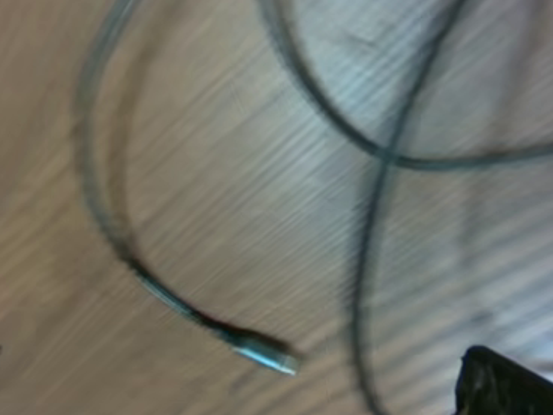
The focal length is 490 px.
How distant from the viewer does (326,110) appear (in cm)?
19.7

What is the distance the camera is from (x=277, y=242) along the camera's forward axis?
0.723 ft

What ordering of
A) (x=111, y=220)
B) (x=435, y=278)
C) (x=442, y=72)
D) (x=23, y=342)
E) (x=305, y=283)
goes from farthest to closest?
(x=23, y=342) > (x=111, y=220) > (x=305, y=283) > (x=435, y=278) > (x=442, y=72)

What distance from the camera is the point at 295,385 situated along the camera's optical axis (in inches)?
9.34

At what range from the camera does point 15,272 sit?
28.9 centimetres

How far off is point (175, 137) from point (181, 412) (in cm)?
15.2

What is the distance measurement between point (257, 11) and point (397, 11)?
2.15 inches

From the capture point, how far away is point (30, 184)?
0.871ft

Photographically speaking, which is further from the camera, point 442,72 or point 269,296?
point 269,296

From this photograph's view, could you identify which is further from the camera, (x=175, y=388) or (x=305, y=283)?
(x=175, y=388)

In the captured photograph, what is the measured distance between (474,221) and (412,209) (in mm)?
22

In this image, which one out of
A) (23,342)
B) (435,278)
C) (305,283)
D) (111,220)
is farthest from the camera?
(23,342)

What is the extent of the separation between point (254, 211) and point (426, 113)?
82 millimetres

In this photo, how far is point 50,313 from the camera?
28.7cm

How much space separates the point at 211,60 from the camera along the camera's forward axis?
209 millimetres

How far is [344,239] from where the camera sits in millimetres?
209

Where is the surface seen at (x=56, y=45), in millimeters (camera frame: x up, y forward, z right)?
(82, 235, -112)

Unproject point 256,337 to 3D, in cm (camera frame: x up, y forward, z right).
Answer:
(-6.2, 23.8, -1.0)

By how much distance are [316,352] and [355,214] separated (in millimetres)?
69

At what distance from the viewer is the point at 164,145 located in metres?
0.228

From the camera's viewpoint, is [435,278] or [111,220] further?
[111,220]

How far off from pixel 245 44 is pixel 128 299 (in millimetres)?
149

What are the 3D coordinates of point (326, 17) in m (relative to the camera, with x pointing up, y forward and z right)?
(0.073, 0.188, 0.019)
